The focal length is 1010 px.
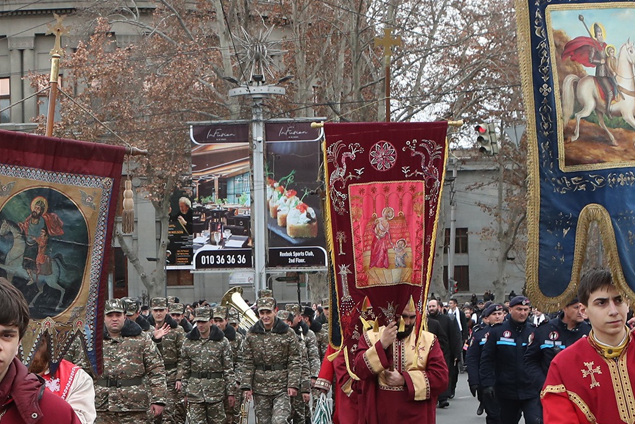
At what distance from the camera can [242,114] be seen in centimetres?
2824

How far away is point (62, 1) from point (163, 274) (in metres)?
12.6

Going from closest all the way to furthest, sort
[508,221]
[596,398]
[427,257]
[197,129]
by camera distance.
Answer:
[596,398] → [427,257] → [197,129] → [508,221]

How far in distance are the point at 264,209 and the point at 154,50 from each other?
13819 millimetres

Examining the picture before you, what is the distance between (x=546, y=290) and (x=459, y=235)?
4767 cm

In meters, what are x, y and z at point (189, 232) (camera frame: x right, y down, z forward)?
(-3.48, 0.55, 27.16)

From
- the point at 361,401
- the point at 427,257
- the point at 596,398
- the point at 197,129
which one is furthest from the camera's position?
the point at 197,129

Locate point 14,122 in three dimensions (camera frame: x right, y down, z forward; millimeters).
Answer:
(-13853, -4104, 45240)

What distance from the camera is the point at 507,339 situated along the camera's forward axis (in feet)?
36.3

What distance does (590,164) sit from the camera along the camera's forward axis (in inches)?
211

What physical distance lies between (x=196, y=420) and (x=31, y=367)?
605cm

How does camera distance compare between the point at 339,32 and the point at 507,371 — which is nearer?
the point at 507,371

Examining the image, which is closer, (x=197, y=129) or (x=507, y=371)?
(x=507, y=371)

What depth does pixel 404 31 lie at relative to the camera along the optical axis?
29930 millimetres

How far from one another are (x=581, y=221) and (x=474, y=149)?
24834 mm

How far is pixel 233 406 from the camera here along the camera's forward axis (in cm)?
1298

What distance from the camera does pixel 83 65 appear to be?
30979 millimetres

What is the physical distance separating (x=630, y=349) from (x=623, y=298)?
258mm

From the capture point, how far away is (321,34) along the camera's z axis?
1195 inches

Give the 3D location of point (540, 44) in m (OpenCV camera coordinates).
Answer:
(1.17, -0.88, 5.43)

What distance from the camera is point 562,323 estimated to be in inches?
398

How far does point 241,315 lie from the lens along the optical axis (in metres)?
16.4

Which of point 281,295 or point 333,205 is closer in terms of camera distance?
point 333,205
